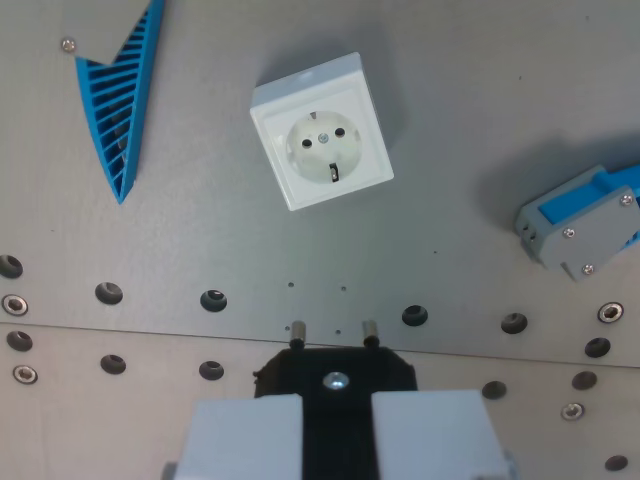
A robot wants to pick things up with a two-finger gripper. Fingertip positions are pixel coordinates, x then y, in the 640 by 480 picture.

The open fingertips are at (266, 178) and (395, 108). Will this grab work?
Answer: Yes

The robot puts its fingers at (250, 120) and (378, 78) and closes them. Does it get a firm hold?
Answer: Yes

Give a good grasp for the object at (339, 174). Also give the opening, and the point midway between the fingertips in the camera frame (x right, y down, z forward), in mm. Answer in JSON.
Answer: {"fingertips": [[255, 151], [394, 104]], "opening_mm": 84, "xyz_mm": [0, -66, 343]}

